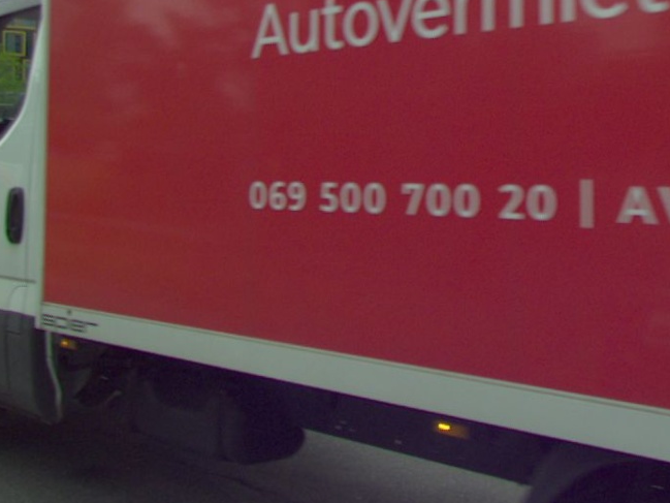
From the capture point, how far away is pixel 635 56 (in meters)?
2.14

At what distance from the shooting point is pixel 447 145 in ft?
8.06

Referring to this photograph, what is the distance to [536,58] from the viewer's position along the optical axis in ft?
7.63

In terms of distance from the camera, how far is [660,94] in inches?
82.2

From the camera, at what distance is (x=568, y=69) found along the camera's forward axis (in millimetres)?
2263

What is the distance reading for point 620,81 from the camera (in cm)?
215

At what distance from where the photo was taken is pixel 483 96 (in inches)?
94.6

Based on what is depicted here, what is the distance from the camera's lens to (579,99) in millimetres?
2235

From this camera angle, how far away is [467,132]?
2.44 meters
